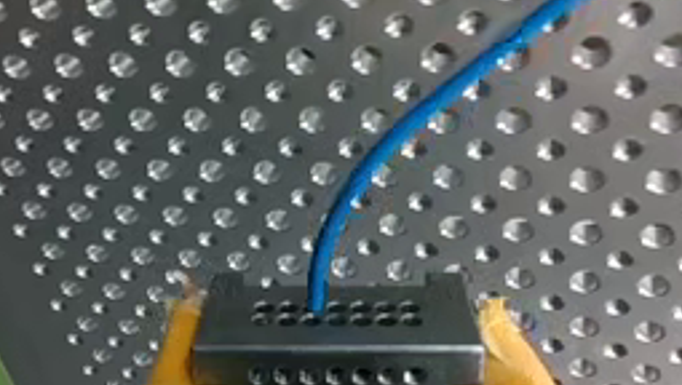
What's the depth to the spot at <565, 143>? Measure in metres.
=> about 0.232 metres
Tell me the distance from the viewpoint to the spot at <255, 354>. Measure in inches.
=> about 4.3 inches
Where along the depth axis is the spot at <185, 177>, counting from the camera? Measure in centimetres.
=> about 27.7 centimetres
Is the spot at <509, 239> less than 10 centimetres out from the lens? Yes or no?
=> no
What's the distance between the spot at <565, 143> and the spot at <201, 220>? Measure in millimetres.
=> about 129 millimetres
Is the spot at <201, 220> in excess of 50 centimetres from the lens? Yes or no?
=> no
